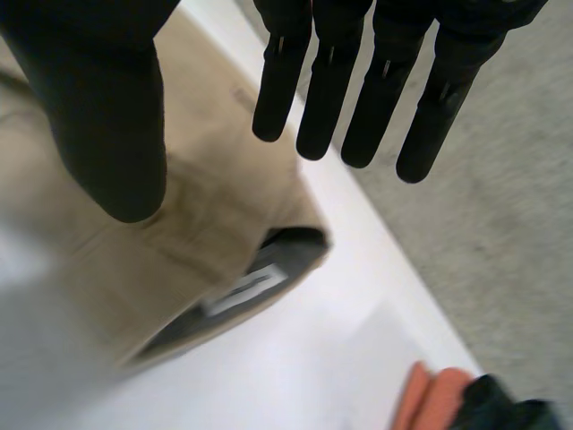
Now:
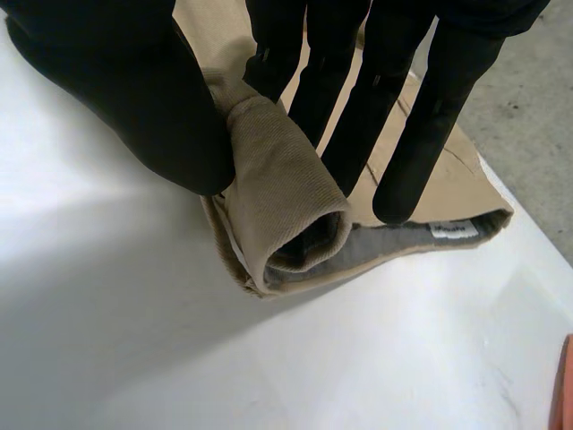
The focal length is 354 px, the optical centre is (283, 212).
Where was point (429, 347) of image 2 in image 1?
[277, 386]
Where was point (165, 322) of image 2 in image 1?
out of view
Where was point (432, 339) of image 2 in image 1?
[282, 379]
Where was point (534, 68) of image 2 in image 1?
[406, 125]
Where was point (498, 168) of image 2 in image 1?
[378, 208]
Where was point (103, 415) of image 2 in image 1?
out of view
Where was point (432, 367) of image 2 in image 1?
[277, 406]
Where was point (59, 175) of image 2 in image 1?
out of view
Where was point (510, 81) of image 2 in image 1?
[389, 133]
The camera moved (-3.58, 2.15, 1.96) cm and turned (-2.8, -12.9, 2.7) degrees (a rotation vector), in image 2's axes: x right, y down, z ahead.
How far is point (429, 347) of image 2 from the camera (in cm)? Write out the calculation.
Match in image 1: (277, 386)
Lens distortion: small
Corrected for the turn = (277, 386) rotated by (2.8, 12.9, -2.7) degrees = (365, 367)
Shift in x = 365 − 429 = -64 px
Pixels from centre = 365 − 283 = 82 px
Depth = (focal length × move right − pixels from centre × move ahead) ÷ shift = (354 × (-3.58) − 82 × 1.96) ÷ (-64) = (-1267.32 − 160.72) ÷ (-64) = -1428.04 ÷ (-64) = 22.3 cm
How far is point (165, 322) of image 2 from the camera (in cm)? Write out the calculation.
Match in image 1: out of view, so can't triangulate
Depth by eye ≈ 13.7 cm
